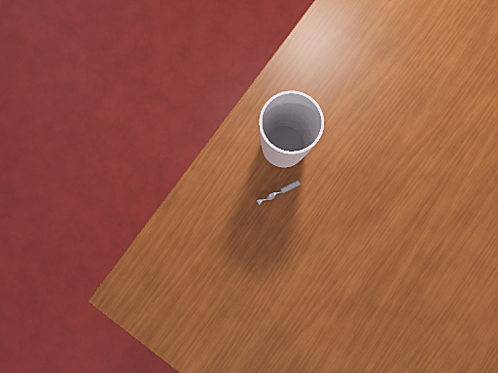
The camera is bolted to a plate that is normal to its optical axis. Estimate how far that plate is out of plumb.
around 83°

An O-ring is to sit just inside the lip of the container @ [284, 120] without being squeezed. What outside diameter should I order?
around 8.8cm

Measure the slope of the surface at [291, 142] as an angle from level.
around 0°

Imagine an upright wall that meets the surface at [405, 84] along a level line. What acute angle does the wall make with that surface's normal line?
around 0°

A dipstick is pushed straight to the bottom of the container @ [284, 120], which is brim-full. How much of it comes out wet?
around 16.4cm

